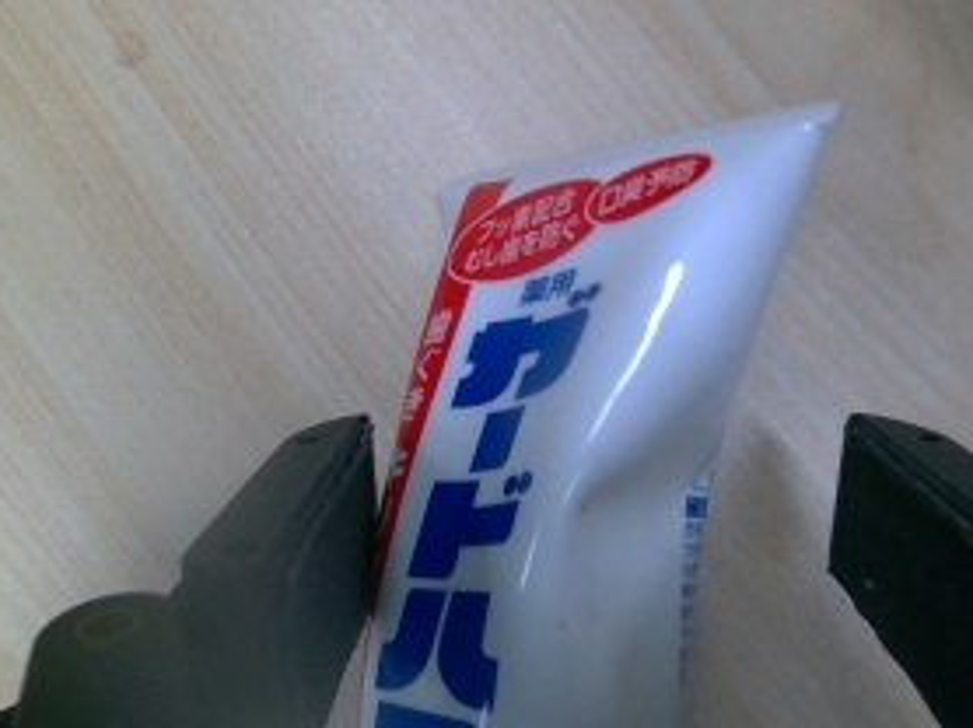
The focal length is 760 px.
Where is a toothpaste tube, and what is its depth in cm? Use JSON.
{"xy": [614, 253], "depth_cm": 9.0}
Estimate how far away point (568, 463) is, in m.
0.078
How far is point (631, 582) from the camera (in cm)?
7.5
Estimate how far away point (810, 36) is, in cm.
12.6
